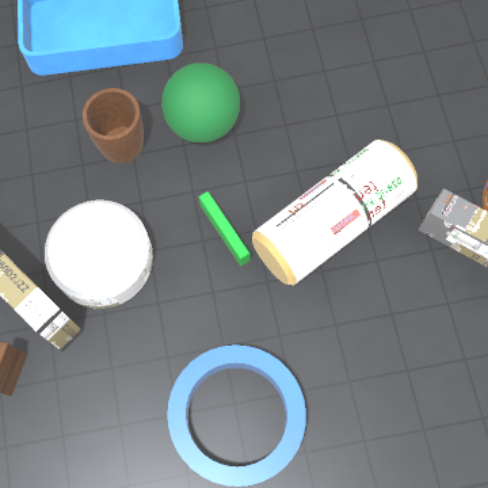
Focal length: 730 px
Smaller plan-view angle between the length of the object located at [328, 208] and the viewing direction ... 52°
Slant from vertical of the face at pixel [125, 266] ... 90°
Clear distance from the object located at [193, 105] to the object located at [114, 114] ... 1.9 cm
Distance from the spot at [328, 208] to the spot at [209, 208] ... 9.9 cm
